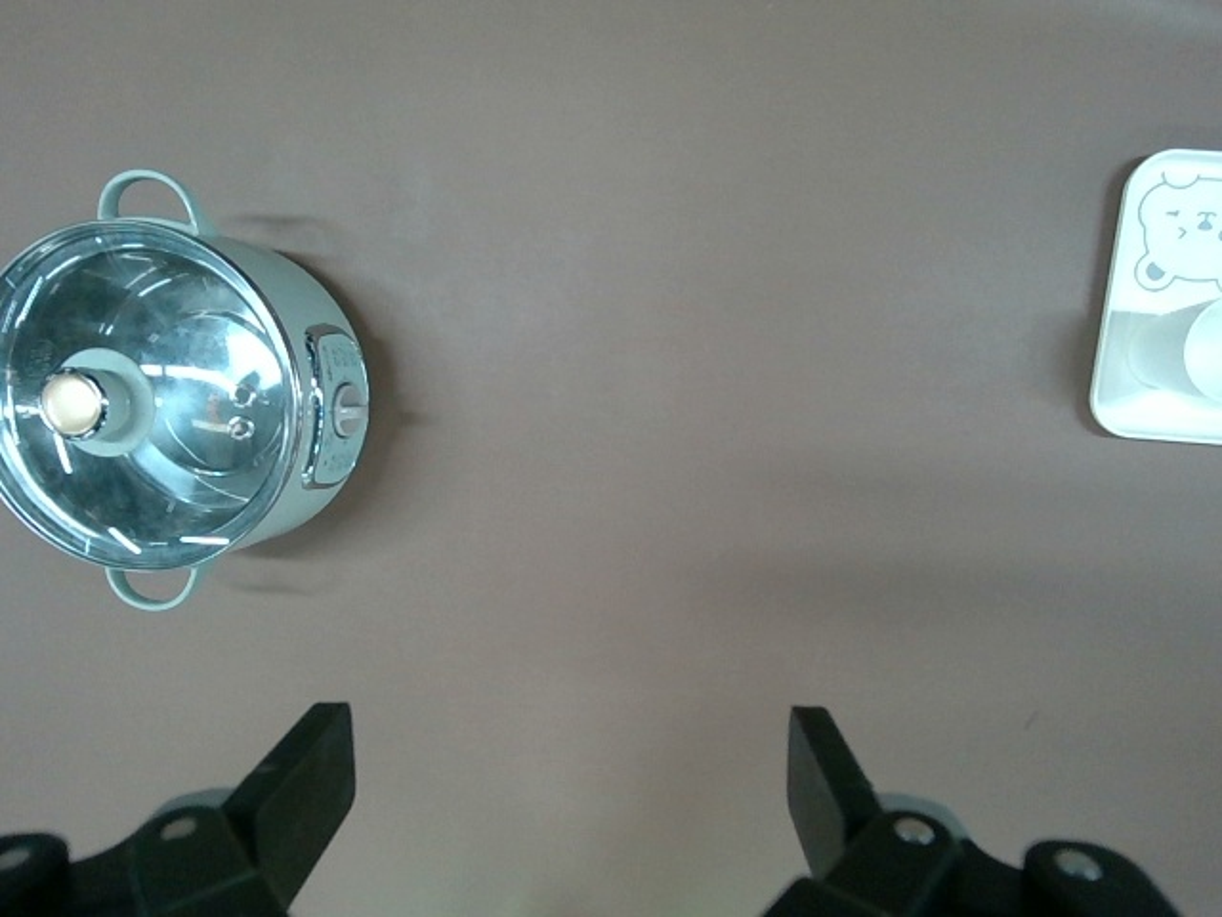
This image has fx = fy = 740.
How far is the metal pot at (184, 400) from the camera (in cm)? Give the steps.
True size ≈ 26.4 cm
Edges: (28, 524), (290, 262)
Apparent size = √((290 - 28)² + (524 - 262)²) = 371 px
Depth = focal length · true size / apparent size = 740 · 26.4 / 371 = 52.7 cm
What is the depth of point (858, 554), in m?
0.625
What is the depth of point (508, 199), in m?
0.604
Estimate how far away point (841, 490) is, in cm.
61.9
